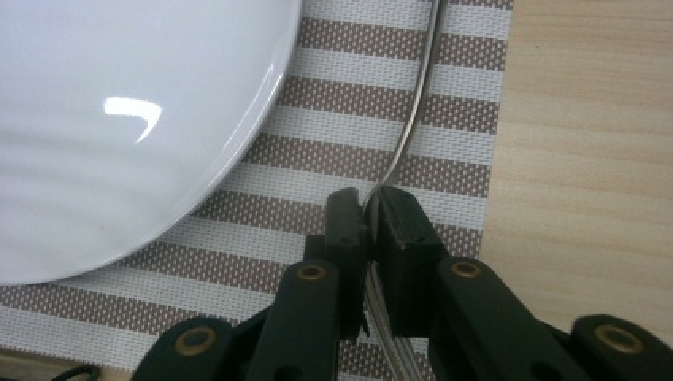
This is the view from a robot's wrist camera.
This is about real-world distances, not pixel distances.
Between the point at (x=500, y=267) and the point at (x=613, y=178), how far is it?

Just about 1.9 in.

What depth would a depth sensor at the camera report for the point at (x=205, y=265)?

I'd say 5.0 in.

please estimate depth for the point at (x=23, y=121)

Depth: 5.0 in.

